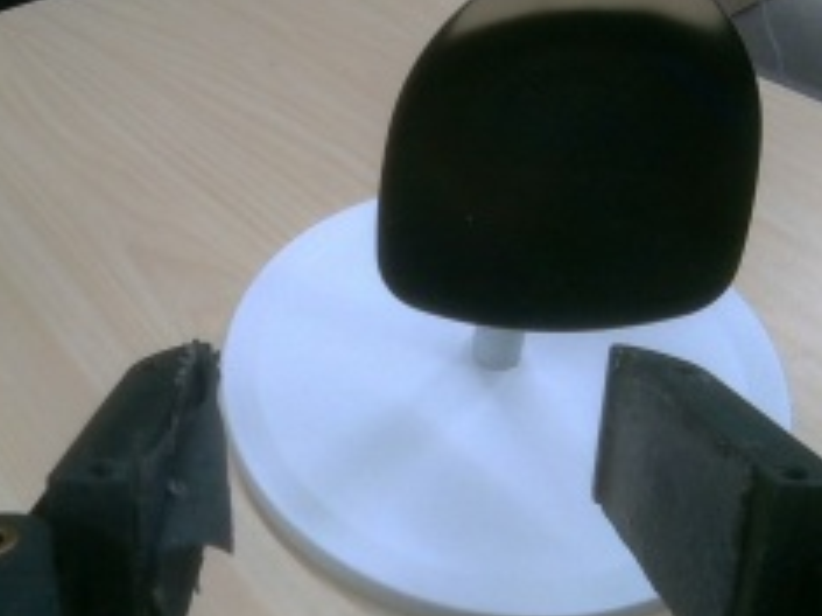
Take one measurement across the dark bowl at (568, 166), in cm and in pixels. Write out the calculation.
Physical span ≈ 7.3 cm
Edges: (390, 129), (760, 129)
Apparent span = 760 - 390 = 370 px
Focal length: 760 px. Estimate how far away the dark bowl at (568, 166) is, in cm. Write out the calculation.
Distance from the camera = focal length · physical span / apparent span = 760 · 7.3 / 370 = 15.0 cm
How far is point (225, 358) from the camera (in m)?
0.292
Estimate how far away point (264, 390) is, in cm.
28.0
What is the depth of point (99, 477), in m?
0.070
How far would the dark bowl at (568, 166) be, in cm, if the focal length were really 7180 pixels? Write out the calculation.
Distance from the camera = focal length · physical span / apparent span = 7180 · 7.3 / 370 = 141.7 cm
